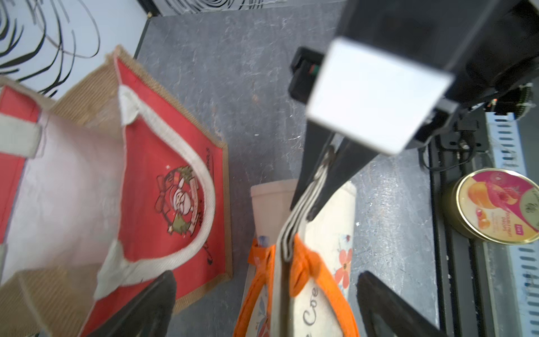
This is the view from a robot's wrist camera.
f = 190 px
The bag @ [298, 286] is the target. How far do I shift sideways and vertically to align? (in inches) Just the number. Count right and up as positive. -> (0.8, -1.0)
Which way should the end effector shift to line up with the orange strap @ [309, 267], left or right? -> right
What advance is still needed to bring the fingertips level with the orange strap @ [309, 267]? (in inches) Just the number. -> 0.7
